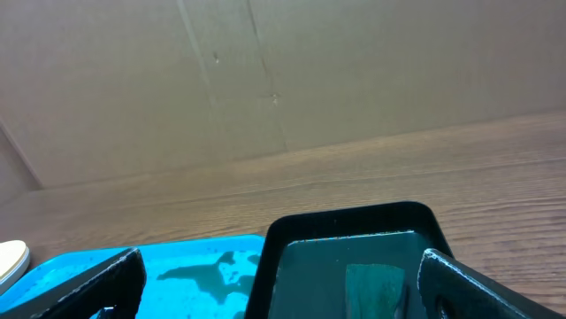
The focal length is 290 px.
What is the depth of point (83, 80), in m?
0.695
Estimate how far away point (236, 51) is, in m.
0.594
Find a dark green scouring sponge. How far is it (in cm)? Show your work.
Location: (376, 289)
Edge pixels: (346, 291), (406, 291)
Apparent span = 406 − 346 = 60 px
Physical span ≈ 5.1 cm
Depth = focal length × physical span ÷ apparent span = 290 × 5.1 ÷ 60 = 24.6 cm
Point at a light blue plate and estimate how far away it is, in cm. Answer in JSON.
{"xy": [201, 270], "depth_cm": 37.3}
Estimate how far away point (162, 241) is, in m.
0.465
